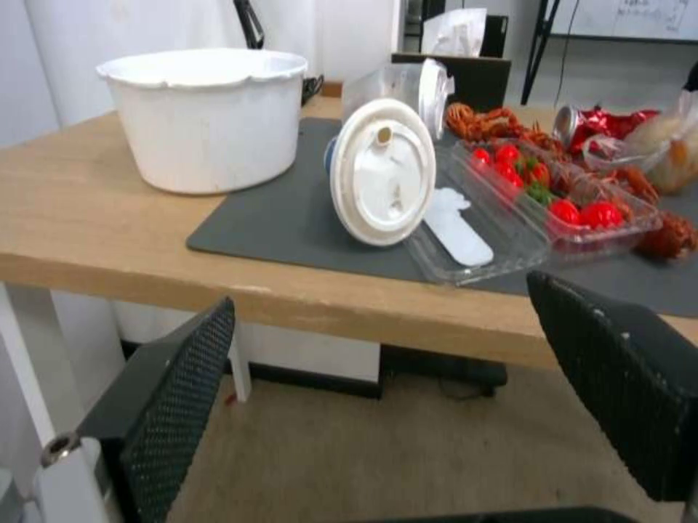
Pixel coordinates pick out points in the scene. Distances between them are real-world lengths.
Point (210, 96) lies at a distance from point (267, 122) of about 6.2 centimetres.
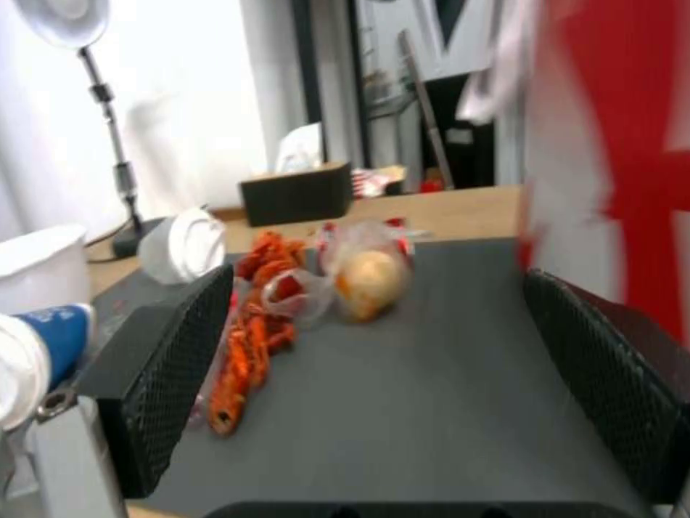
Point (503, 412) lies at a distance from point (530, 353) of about 6.5 centimetres.
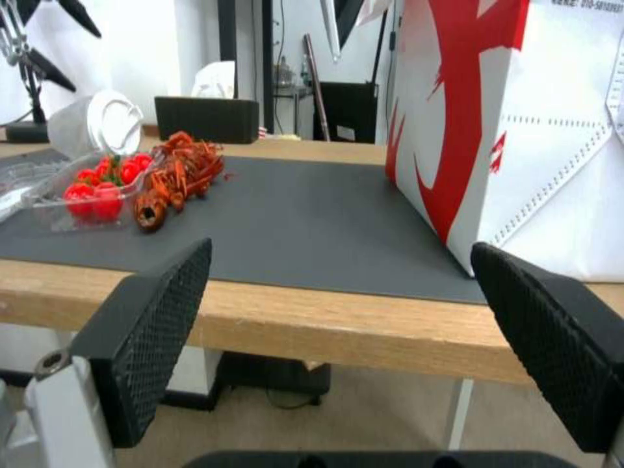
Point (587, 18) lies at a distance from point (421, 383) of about 119.6 centimetres.
